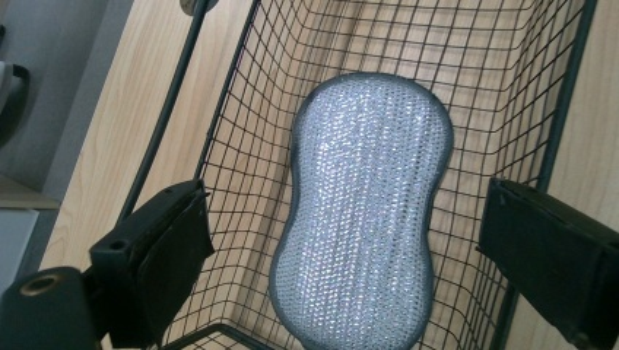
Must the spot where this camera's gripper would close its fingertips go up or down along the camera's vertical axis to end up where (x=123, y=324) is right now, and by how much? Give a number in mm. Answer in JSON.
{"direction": "down", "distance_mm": 22}

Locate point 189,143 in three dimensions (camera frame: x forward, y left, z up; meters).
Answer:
(0.268, 0.102, 0.027)

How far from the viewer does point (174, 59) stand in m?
0.288

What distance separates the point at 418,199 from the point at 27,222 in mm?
1388

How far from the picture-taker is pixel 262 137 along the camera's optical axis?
24.4 cm

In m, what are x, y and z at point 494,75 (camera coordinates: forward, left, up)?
(0.194, -0.114, 0.062)

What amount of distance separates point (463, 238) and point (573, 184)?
0.211 ft

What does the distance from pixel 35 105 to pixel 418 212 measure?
1.687 m

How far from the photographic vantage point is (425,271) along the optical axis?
179 mm

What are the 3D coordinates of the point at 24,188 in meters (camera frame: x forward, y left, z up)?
(1.234, 1.122, -0.053)

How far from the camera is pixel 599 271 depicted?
0.199 feet

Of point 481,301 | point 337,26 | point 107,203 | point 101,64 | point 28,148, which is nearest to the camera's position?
point 481,301

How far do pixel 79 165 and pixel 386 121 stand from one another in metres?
0.302

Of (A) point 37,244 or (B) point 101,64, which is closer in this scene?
(A) point 37,244

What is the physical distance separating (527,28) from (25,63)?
186.4 cm

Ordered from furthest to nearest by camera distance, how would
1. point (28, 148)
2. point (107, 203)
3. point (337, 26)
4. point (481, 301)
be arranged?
1. point (28, 148)
2. point (107, 203)
3. point (337, 26)
4. point (481, 301)

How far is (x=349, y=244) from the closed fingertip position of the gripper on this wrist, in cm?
8.2

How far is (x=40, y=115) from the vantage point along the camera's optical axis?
129.7 cm

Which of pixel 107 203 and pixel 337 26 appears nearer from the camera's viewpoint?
pixel 337 26

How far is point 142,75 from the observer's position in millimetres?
299

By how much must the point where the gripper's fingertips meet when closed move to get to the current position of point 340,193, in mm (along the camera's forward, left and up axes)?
(78, -9, -3)

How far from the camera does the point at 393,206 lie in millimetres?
184

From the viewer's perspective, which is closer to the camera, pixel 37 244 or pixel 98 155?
pixel 98 155

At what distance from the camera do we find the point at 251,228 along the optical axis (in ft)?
0.778

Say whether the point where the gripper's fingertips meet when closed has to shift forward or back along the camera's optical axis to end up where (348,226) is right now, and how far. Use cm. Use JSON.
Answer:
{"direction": "forward", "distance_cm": 7.5}

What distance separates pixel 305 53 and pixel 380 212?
5.32 inches

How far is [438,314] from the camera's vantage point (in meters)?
0.186
